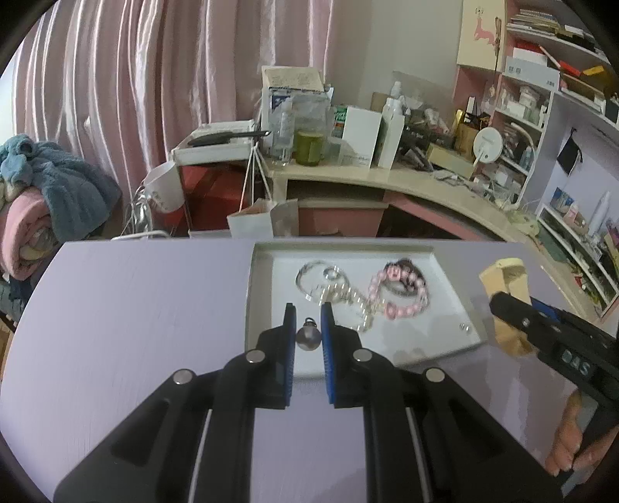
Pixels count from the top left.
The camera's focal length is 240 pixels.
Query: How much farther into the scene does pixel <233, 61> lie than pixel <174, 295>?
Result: Pixel <233, 61> is farther by 0.345 m.
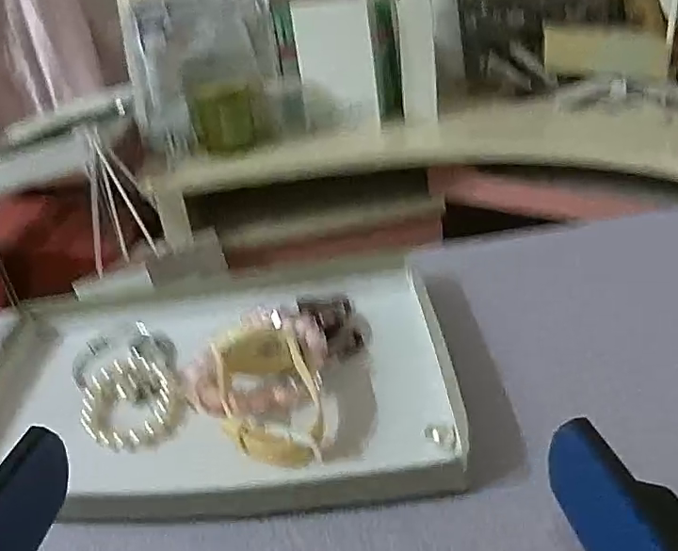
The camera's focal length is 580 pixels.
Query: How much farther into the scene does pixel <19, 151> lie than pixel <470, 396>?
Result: Pixel <19, 151> is farther by 0.389 m.
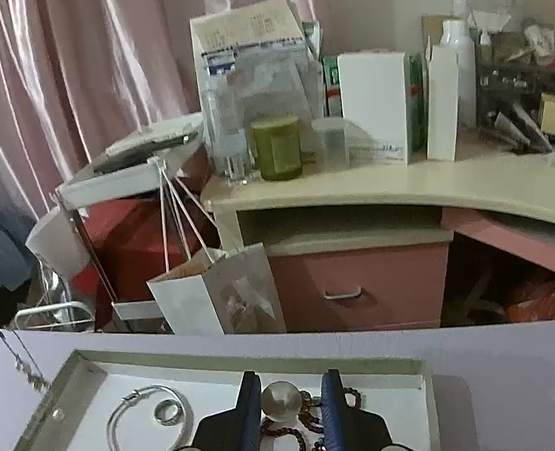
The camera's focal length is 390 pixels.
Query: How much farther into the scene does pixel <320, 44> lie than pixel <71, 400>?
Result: Pixel <320, 44> is farther by 0.387 m.
